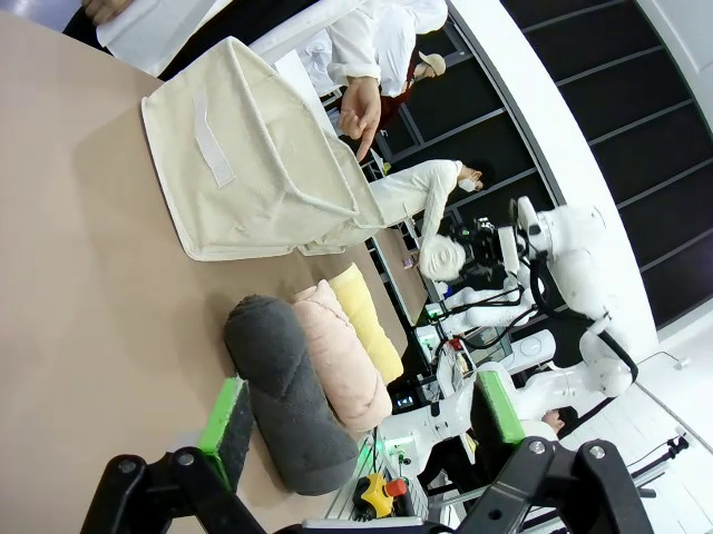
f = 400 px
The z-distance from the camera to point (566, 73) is 346.6 centimetres.
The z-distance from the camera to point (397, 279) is 216.6 centimetres.
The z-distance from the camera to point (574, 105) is 352.4 centimetres.
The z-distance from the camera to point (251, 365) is 37.0 centimetres.
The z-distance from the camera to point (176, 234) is 39.0 centimetres.
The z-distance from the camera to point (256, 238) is 44.1 centimetres.
